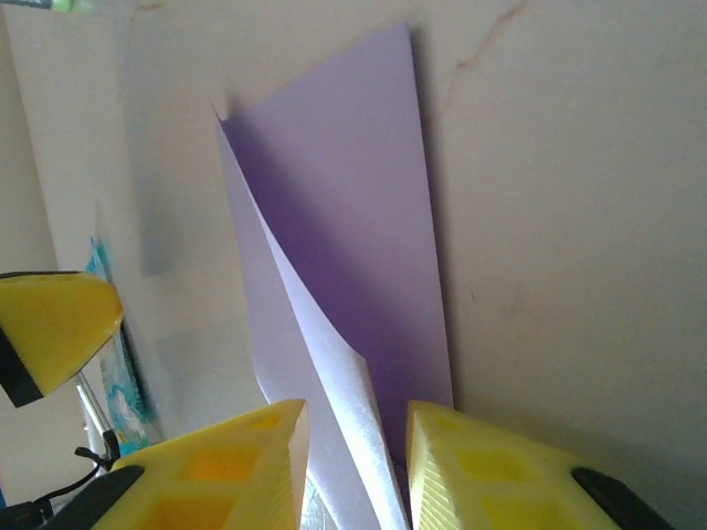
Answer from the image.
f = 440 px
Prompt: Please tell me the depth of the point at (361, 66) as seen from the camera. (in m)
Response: About 0.097 m from the camera.

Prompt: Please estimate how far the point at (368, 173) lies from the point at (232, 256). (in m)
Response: It's about 0.083 m.

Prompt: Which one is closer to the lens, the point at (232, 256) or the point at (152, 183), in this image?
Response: The point at (232, 256) is the nearer one.

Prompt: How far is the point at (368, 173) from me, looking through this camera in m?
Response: 0.103 m, roughly.

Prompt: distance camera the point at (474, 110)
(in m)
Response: Approximately 0.080 m.

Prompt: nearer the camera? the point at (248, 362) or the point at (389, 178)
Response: The point at (389, 178) is the nearer one.

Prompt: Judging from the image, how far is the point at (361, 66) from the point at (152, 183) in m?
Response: Somewhere around 0.159 m.

